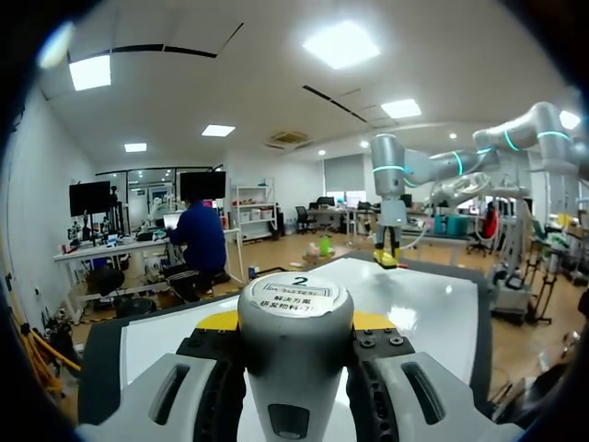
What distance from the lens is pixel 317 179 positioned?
253.02 inches

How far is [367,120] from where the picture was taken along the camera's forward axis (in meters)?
3.226

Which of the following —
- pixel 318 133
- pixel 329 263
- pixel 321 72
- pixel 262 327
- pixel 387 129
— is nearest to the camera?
pixel 262 327

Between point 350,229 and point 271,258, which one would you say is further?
point 350,229

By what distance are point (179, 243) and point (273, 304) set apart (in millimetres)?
1778

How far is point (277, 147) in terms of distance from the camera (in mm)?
5101

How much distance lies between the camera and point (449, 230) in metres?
1.256

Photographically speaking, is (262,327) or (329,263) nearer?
(262,327)

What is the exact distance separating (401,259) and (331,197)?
17.517 ft

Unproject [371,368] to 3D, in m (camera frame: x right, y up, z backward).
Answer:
(0.025, -0.050, -0.052)

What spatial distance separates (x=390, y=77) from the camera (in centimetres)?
173.7

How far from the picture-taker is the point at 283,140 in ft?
14.808

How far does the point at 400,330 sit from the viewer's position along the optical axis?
331 millimetres

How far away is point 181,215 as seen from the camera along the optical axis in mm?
1473

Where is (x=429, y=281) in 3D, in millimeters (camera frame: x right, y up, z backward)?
(438, -179, -534)

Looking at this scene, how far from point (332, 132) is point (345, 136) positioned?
0.418 metres

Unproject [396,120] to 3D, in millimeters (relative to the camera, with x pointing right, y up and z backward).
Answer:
(1898, 2123, -3053)

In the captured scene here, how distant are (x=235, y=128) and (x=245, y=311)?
422.1 cm

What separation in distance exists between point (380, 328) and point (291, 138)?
4887mm

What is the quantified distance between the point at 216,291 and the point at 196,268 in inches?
32.96

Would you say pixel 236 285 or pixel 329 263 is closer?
pixel 329 263

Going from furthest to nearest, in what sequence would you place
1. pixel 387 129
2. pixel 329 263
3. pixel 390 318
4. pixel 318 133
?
pixel 318 133, pixel 387 129, pixel 329 263, pixel 390 318

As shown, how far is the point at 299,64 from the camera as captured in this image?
166.9 cm
